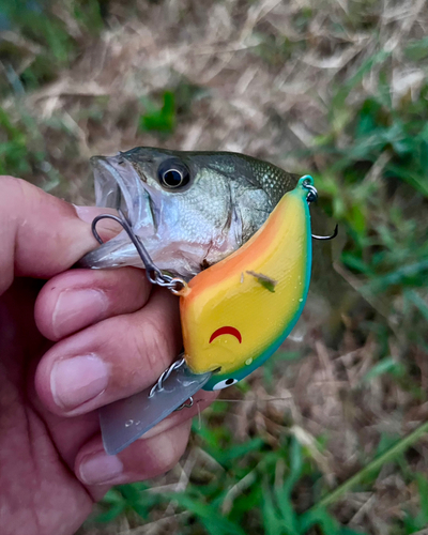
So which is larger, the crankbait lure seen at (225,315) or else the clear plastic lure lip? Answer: the crankbait lure
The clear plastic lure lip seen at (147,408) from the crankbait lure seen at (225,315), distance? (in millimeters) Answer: 29 mm
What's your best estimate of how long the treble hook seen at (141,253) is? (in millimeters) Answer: 25 mm
